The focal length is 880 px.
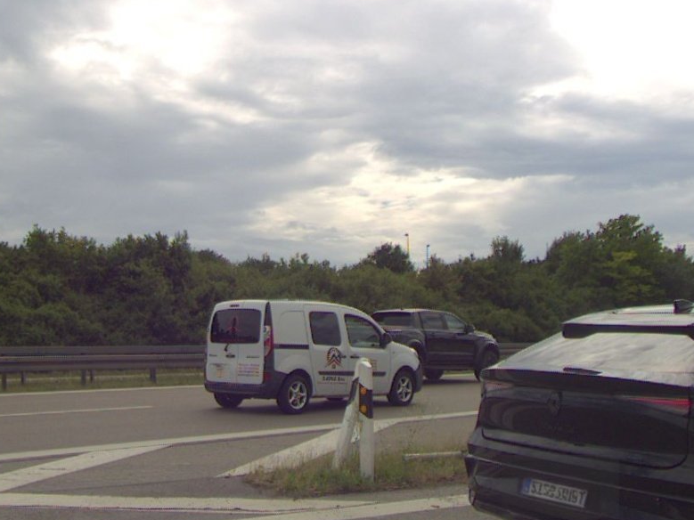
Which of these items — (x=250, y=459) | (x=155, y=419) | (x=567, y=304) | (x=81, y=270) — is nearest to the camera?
(x=250, y=459)

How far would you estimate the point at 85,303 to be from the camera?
41.7 m

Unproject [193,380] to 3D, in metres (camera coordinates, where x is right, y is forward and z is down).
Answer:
(-2.21, 12.45, 1.67)

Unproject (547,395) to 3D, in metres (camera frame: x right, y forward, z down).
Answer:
(0.84, 3.94, 0.57)

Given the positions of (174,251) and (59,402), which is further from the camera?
(174,251)

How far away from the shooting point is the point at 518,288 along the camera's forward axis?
71.6 metres

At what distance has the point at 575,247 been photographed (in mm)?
83698

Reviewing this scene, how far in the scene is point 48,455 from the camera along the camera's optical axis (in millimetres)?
8280

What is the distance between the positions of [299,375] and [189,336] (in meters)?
2.32

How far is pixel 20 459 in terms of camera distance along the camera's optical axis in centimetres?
817

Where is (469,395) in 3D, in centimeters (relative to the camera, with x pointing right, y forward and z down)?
(53, 405, 59)

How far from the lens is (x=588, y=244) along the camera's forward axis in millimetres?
83500

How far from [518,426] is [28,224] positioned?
44904 mm

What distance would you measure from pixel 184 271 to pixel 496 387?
44770 millimetres

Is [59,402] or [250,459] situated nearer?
[250,459]

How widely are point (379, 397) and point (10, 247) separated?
42087mm

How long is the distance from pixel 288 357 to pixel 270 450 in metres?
4.82

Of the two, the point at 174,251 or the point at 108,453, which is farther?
the point at 174,251

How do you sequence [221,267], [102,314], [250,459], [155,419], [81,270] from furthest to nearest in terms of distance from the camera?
[221,267] > [81,270] > [102,314] > [155,419] > [250,459]

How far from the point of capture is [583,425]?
3.91 m

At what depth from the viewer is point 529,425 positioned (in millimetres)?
3854

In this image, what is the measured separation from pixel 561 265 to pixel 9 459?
78.6 meters

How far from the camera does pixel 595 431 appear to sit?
3.87 meters
